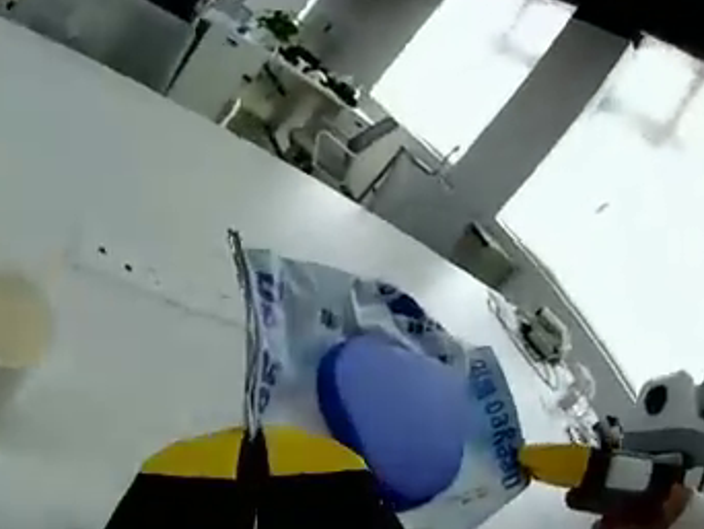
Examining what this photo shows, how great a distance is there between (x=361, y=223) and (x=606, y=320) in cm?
182.2

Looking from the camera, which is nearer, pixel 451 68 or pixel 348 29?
pixel 451 68

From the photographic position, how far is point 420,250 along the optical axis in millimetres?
1317

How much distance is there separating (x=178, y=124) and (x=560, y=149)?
261.8cm

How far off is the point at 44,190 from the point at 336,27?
232.62 inches

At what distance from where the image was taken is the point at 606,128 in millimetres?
2416

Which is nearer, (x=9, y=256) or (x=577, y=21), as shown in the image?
(x=9, y=256)

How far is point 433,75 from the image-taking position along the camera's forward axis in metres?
3.785

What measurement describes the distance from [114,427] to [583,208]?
8.971ft

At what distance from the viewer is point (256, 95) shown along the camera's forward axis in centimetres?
422.3

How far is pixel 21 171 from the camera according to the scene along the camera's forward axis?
1.224ft

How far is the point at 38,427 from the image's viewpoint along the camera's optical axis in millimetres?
226

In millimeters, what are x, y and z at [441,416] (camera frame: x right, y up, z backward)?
(48, -76, -208)

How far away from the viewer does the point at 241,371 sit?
1.401 feet

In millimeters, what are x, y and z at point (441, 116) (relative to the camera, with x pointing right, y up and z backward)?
(810, 1240, -3548)

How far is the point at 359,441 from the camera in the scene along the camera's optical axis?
161 millimetres

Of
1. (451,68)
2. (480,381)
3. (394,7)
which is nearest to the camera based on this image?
(480,381)

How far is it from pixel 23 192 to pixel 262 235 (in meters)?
0.374

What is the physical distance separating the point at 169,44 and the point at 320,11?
5.617 m

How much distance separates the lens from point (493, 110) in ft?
10.389

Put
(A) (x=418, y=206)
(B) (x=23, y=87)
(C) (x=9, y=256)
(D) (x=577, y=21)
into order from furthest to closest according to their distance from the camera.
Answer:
(D) (x=577, y=21) → (A) (x=418, y=206) → (B) (x=23, y=87) → (C) (x=9, y=256)

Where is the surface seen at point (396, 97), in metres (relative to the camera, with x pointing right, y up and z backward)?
(0.487, 1.616, -4.072)

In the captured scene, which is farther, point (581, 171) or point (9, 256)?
point (581, 171)
